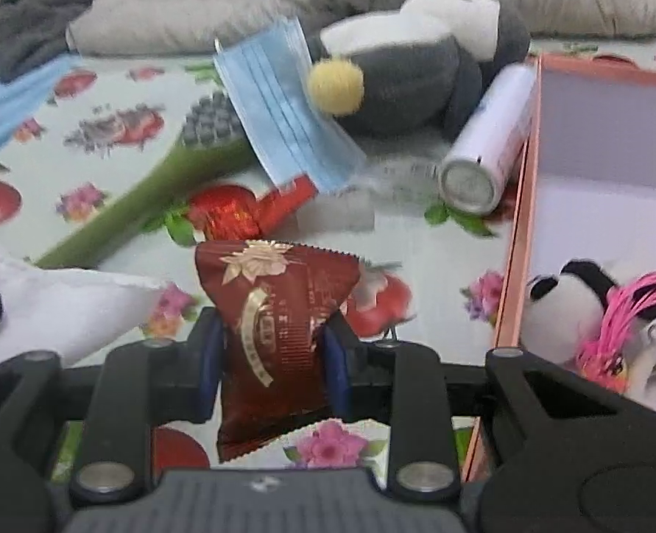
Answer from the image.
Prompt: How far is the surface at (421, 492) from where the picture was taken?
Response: Maybe 0.065 metres.

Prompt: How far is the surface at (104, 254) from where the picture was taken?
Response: Maybe 0.452 metres.

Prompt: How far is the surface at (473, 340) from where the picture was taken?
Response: Maybe 0.369 metres.

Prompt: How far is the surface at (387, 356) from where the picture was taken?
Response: Maybe 0.113 metres.

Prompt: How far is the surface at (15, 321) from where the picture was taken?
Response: Maybe 0.169 metres.

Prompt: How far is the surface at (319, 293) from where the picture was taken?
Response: Maybe 0.153 metres.

